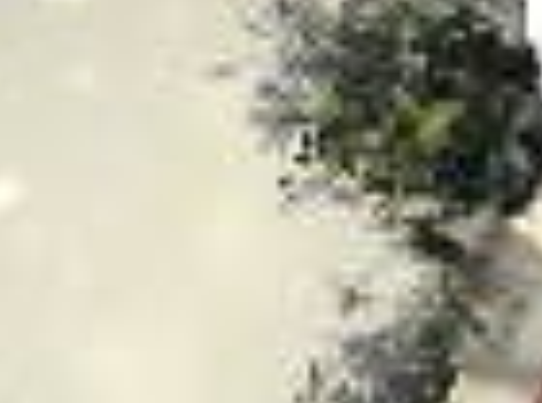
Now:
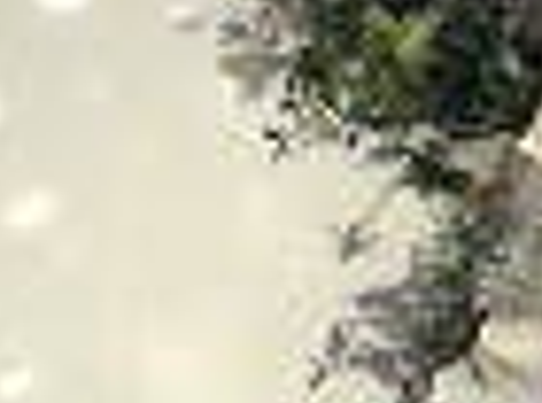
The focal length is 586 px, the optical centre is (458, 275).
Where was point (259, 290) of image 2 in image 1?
[243, 319]
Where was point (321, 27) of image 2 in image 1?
[348, 95]
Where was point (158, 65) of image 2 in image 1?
[179, 93]
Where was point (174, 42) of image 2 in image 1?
[198, 73]
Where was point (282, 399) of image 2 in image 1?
out of view
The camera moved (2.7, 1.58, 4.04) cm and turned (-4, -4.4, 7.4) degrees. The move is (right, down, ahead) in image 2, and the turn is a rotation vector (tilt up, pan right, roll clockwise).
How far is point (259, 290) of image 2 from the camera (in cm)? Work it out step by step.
In image 1: (243, 319)
Lens distortion: too large to triangulate
Depth ~ 60.7 cm
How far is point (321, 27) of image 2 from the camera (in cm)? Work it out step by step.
In image 1: (348, 95)
Lens distortion: too large to triangulate
Depth ~ 38.1 cm
